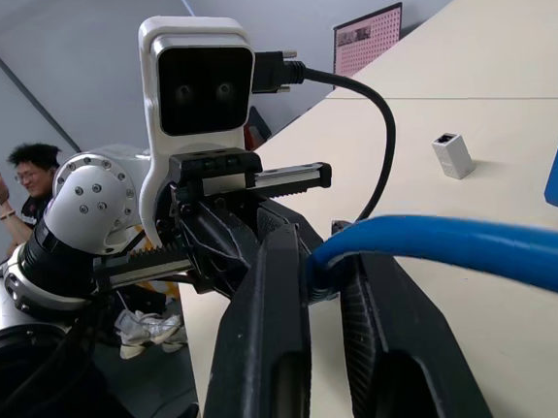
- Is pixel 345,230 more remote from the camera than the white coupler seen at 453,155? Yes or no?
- no
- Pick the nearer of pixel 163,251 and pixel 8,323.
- pixel 163,251
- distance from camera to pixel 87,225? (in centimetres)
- 23.1 cm
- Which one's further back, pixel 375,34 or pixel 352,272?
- pixel 375,34
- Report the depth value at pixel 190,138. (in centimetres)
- 16.5 cm
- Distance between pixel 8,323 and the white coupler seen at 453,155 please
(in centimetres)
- 33.7 cm
